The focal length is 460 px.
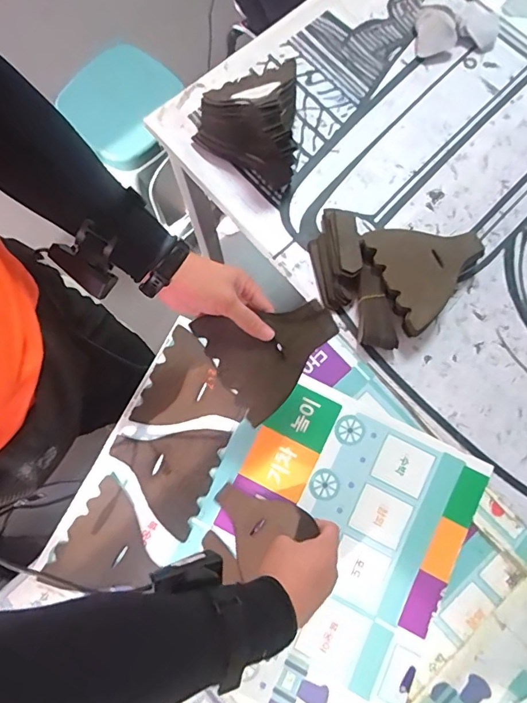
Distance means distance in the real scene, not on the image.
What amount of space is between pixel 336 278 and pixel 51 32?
2.156 m

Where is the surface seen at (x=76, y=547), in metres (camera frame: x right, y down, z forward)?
(-0.246, 0.257, 0.605)

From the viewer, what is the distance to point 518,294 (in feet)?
2.178

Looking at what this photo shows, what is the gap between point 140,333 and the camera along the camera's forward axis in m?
0.855

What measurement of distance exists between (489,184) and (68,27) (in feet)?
6.968

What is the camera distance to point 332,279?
64.4cm

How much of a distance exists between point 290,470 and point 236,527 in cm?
10.3

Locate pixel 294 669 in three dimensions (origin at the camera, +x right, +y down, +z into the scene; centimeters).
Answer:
(3.8, 39.3, 56.8)

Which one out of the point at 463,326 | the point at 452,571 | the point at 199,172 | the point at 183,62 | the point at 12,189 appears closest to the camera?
the point at 12,189

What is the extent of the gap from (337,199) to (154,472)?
48.1 cm

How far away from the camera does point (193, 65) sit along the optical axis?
6.759ft

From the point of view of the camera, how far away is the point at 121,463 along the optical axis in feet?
2.058

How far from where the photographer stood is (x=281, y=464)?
0.616 metres

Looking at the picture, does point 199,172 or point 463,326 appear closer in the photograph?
point 463,326

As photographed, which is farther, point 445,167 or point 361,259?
point 445,167

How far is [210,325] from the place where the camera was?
0.532 meters

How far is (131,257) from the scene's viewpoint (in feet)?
1.558

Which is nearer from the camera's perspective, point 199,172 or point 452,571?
point 452,571

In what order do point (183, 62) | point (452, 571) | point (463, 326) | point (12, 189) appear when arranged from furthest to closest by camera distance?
point (183, 62) > point (463, 326) > point (452, 571) > point (12, 189)

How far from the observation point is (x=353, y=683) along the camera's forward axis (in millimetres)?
564

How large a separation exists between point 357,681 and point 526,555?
26.6cm

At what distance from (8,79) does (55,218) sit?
121 millimetres

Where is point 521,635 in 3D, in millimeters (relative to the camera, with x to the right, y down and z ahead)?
(322, 354, 575)
